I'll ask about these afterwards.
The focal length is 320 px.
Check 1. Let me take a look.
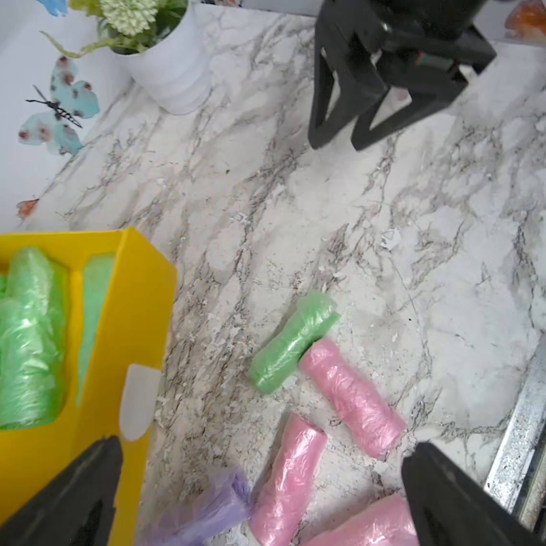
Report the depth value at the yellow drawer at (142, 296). 0.199 meters
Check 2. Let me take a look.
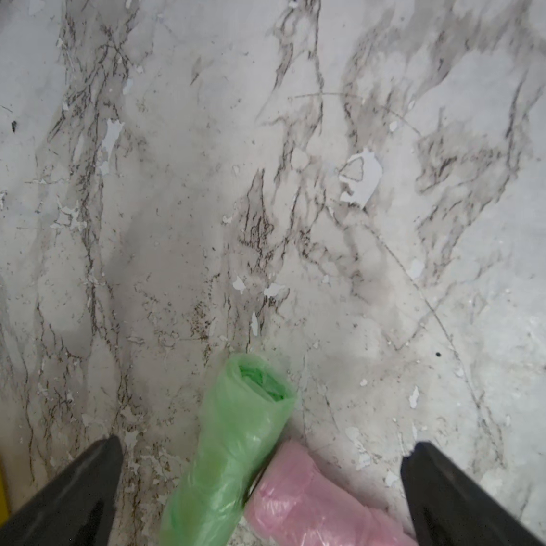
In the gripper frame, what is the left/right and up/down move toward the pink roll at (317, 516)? Right by 0.027 meters / down by 0.076 meters
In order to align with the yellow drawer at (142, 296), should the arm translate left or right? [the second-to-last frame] Left
